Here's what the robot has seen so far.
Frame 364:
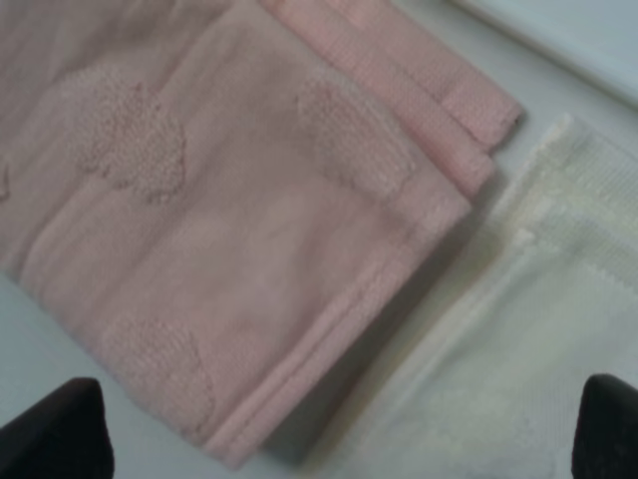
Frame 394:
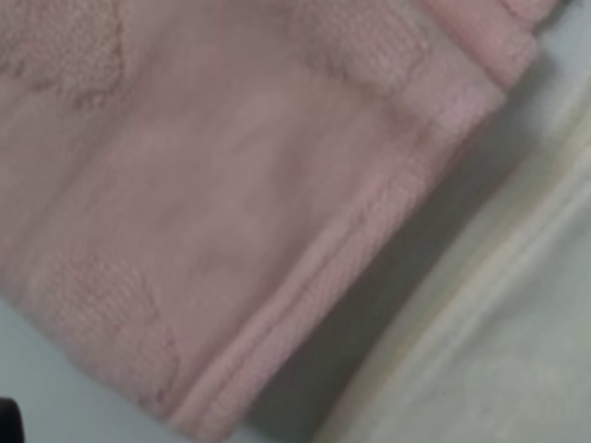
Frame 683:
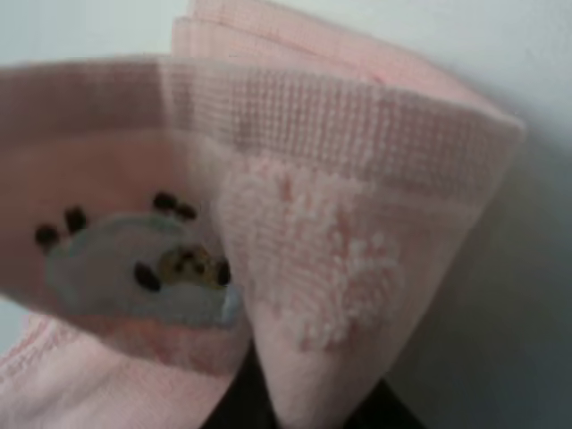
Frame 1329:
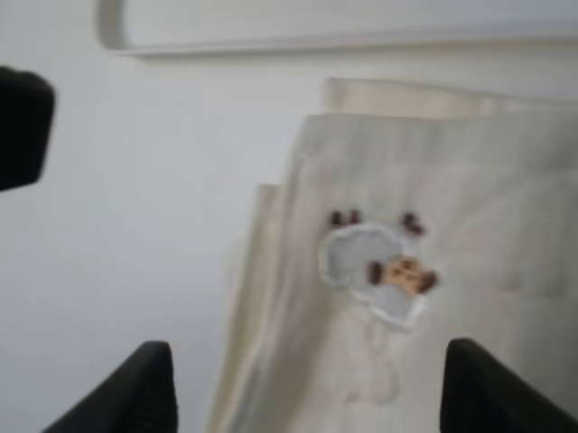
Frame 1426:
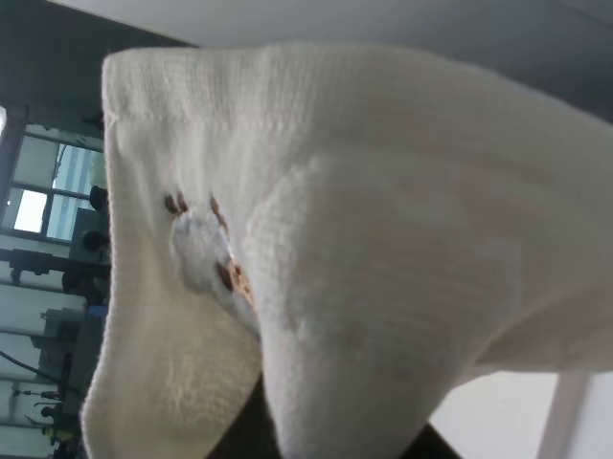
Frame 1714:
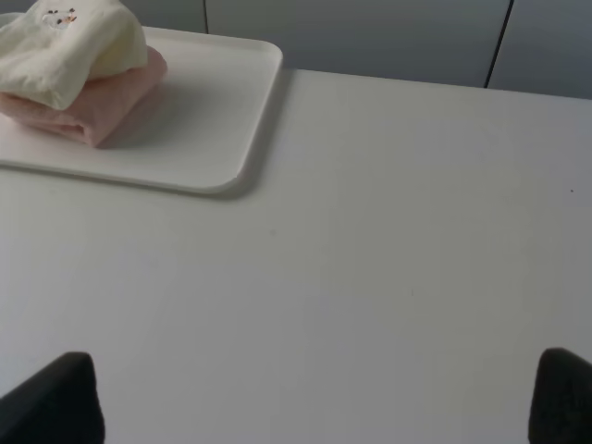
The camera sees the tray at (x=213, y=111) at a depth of 545 millimetres.
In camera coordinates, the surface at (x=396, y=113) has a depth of 556 millimetres.
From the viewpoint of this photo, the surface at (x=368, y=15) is 631 millimetres away.
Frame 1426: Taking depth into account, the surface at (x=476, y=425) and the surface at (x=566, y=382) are 81 millimetres apart.
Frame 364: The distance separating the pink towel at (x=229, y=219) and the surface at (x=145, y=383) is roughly 52 millimetres.
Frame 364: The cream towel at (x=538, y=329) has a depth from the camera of 166 millimetres.
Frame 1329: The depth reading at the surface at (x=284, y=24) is 238 millimetres.
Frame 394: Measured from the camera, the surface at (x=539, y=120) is 160 millimetres away.
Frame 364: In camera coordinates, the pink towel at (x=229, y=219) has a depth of 167 millimetres.
